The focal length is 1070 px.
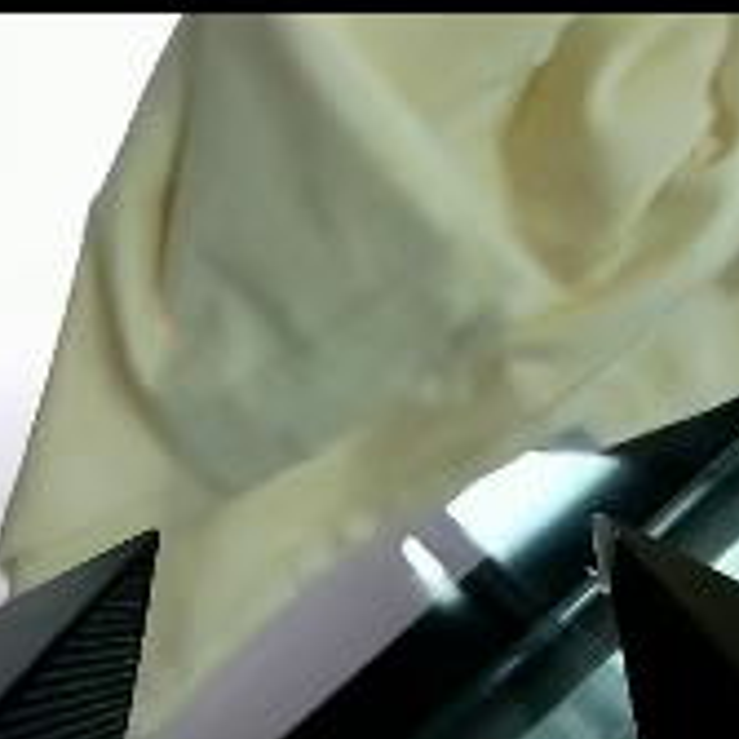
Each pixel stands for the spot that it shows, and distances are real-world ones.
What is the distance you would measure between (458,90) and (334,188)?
49 mm

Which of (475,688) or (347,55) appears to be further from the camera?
(475,688)

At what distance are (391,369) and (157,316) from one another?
81 mm

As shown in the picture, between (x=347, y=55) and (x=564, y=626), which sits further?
(x=564, y=626)

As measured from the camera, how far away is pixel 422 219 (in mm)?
324

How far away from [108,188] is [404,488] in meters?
0.144

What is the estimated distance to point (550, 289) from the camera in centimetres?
36.1

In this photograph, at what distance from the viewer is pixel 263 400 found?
0.324 meters

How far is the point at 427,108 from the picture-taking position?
12.38 inches

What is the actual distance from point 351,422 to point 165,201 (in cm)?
9.7

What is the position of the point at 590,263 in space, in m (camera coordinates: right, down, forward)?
(0.076, -0.036, 0.365)

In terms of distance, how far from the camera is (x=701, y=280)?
39.2 cm

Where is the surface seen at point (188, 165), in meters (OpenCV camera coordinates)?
(-0.049, -0.055, 0.289)

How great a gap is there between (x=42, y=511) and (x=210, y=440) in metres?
0.052

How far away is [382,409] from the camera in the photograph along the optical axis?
1.143ft

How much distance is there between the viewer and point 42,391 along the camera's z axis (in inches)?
11.47

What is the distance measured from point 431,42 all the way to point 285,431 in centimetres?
12.4

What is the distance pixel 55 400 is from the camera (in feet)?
0.967

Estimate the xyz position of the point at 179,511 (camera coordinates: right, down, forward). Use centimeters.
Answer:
(-5.9, 4.4, 32.7)

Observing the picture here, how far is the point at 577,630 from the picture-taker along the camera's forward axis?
421 mm
